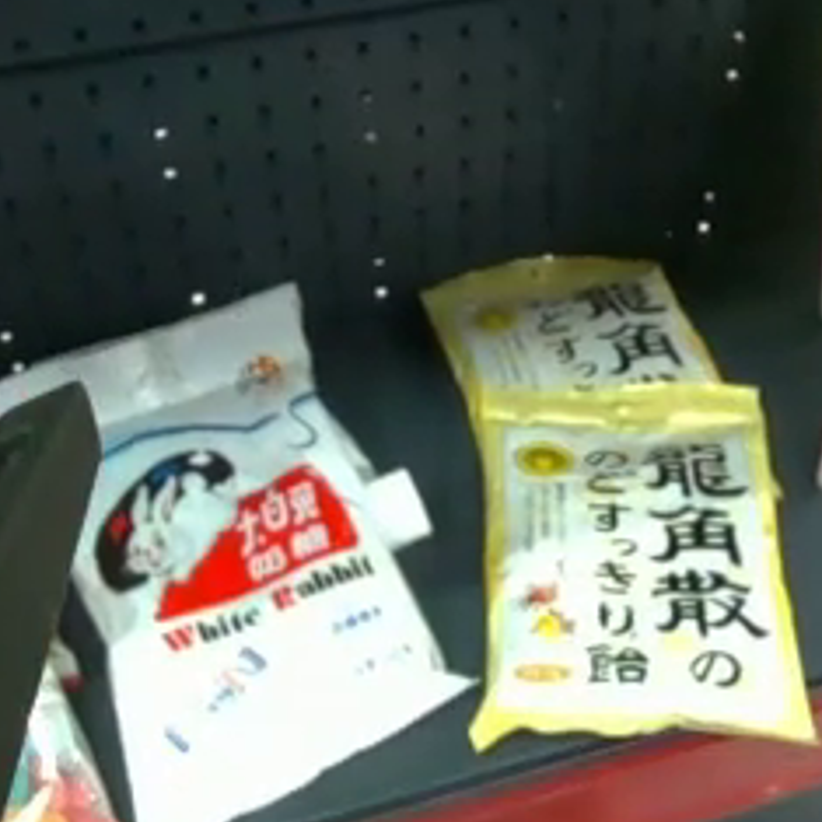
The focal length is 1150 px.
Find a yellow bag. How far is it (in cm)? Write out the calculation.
Position in the image: (634, 582)
Edge pixels: (487, 568), (781, 562)
Size in pixels = √((781 − 487)² + (568 − 562)²) = 294 px
Real size ≈ 12.4 cm
Depth = focal length × real size ÷ size in pixels = 1150 × 12.4 ÷ 294 = 48.5 cm
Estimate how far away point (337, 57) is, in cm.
52.5
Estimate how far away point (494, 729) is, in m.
0.44
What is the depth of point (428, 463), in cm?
54.5
